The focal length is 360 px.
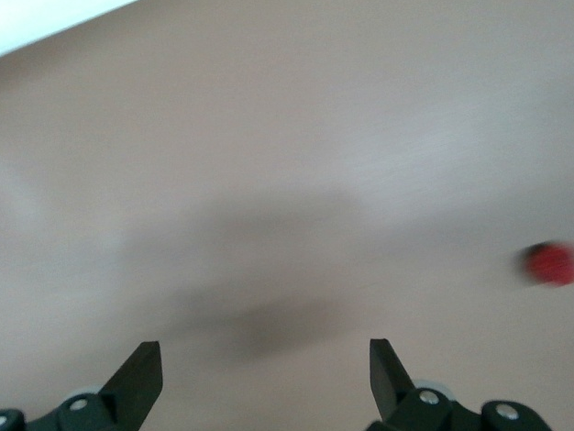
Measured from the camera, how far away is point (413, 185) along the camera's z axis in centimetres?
27.4

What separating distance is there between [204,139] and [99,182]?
98 mm

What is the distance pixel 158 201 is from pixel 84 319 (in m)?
0.12

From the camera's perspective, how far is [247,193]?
287 millimetres

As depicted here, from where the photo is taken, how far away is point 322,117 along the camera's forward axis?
277mm

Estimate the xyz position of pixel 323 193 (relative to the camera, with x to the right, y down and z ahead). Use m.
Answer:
(0.029, -0.017, 0.281)

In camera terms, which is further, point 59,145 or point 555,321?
point 59,145

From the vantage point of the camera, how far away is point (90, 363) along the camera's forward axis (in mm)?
308

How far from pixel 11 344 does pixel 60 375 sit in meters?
0.05

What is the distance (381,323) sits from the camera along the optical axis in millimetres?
283

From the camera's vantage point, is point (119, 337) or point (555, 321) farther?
point (119, 337)

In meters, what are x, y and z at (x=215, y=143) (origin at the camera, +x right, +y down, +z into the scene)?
(-0.058, -0.058, 0.287)

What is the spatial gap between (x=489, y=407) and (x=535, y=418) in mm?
11

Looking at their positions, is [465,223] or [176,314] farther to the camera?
[176,314]

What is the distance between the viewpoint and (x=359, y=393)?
0.943 ft

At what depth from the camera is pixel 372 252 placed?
0.28 meters

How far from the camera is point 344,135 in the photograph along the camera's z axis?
0.908 ft

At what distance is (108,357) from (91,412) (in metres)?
0.24

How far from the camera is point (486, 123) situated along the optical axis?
0.27m

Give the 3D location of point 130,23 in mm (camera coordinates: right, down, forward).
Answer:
(-127, -156, 286)

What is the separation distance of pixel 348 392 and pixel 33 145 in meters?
0.34
